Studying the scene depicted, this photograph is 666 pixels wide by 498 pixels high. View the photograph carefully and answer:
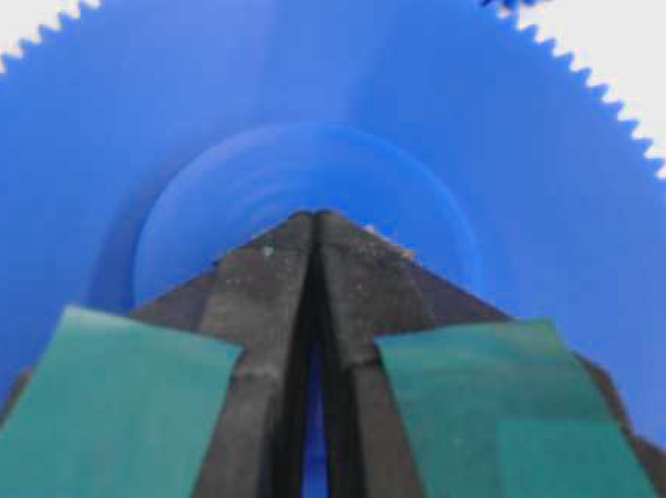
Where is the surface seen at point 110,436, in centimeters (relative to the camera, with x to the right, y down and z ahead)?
(-1.6, 1.4, 7.1)

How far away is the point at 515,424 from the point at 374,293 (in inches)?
1.40

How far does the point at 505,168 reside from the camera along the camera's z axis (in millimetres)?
158

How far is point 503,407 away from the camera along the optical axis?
7.8 cm

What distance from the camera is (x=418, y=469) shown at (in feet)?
0.234

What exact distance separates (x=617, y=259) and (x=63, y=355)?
0.102 meters

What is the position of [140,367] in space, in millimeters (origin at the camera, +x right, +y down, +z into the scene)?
(-16, 10, 80)

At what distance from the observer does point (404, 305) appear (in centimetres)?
10.5

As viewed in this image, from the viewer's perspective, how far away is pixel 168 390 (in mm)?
77

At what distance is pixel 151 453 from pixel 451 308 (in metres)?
0.044

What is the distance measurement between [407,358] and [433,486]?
0.017m

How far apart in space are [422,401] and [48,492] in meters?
0.030

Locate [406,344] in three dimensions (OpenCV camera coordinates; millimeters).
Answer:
(6, 9, 87)

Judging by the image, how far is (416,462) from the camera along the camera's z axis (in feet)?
0.237

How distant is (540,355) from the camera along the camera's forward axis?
0.085 m

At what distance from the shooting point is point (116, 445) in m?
0.071

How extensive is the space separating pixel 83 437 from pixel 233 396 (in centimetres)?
1.4

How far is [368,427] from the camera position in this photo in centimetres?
7.8
